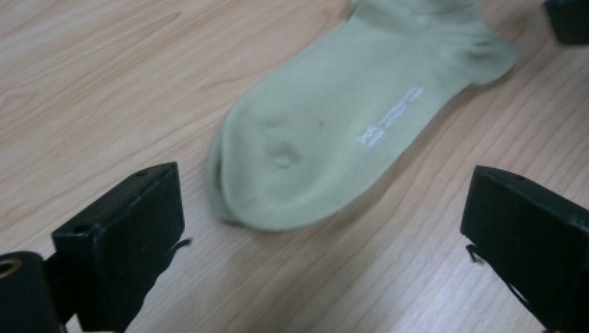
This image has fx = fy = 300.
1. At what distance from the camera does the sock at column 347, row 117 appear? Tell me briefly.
Looks like 15.4 cm.
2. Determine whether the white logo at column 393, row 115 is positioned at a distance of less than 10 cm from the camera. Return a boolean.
False
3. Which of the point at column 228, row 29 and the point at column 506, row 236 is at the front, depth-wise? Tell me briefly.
Closer: the point at column 506, row 236
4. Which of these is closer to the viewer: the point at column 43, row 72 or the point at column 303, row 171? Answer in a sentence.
It's the point at column 303, row 171.
